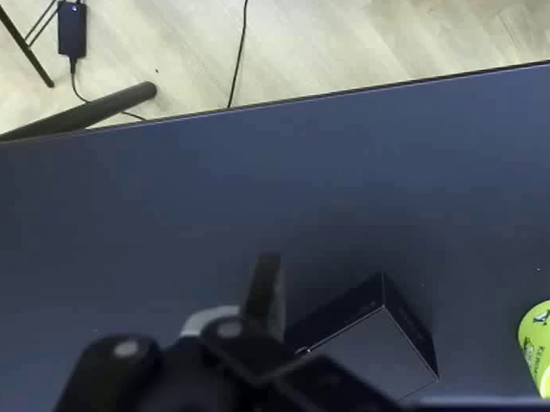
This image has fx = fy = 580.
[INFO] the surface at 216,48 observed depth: 145.0 cm
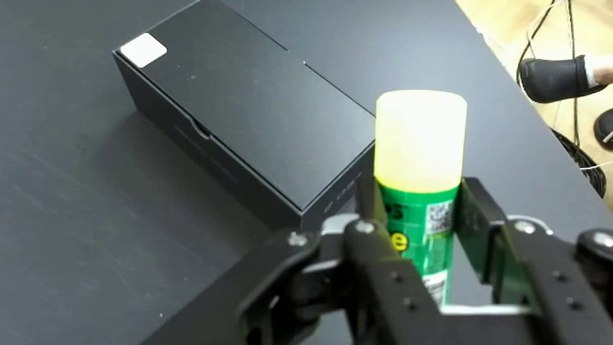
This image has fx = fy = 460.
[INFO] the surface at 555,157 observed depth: 42.8 cm
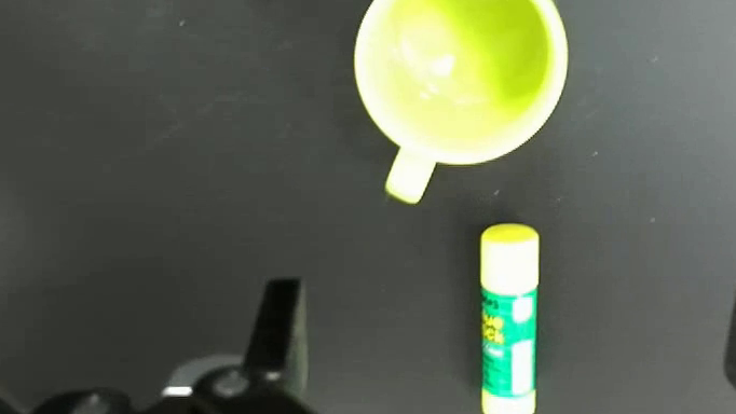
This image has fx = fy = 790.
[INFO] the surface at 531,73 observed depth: 35.0 cm
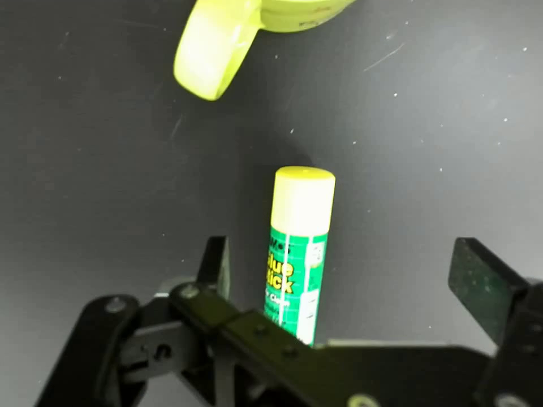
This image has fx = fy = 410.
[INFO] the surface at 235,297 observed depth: 24.1 cm
